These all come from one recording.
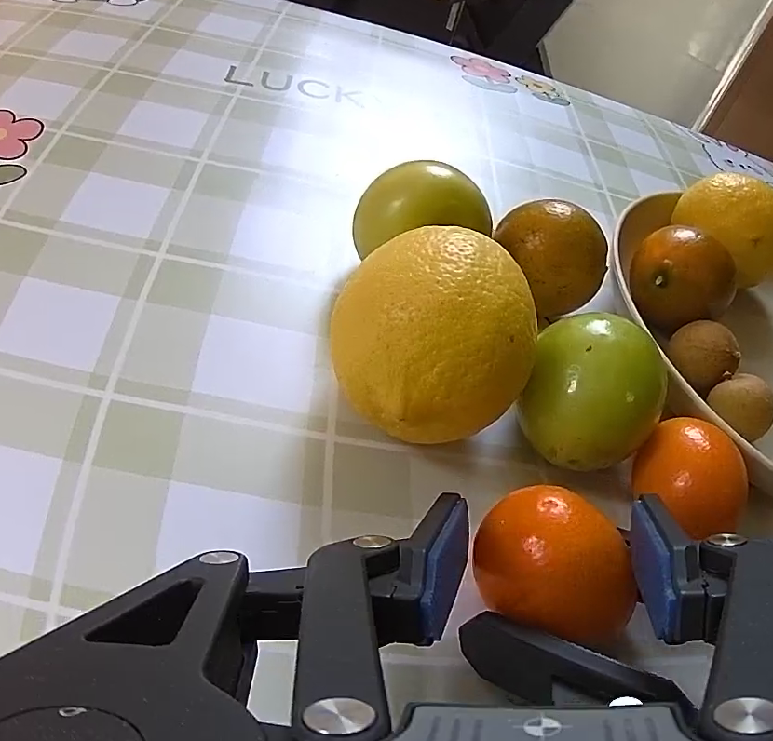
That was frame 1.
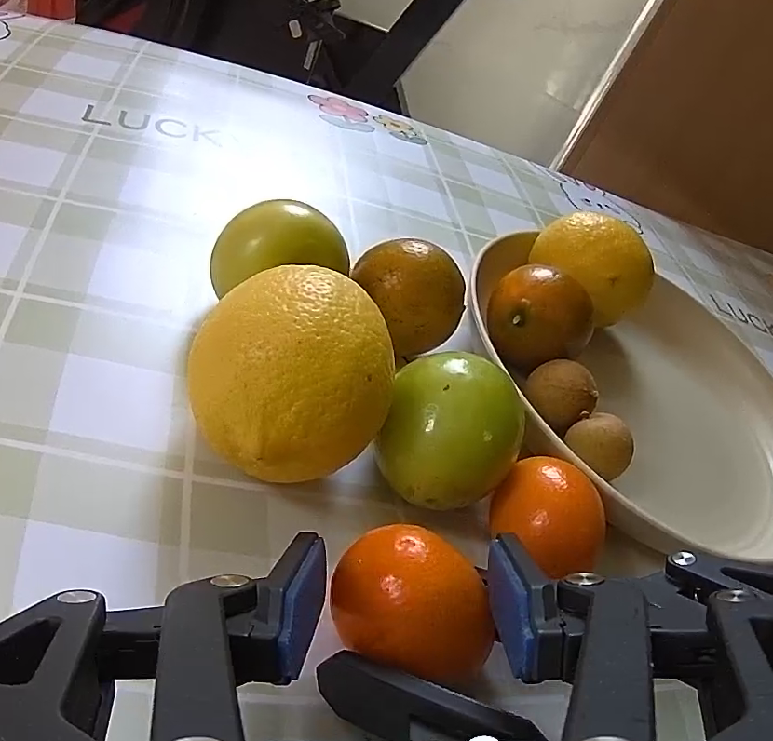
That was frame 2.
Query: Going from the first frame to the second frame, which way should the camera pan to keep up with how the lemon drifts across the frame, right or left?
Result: left
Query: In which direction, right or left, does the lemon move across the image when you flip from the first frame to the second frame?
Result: left
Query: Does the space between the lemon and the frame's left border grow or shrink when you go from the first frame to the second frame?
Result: shrink
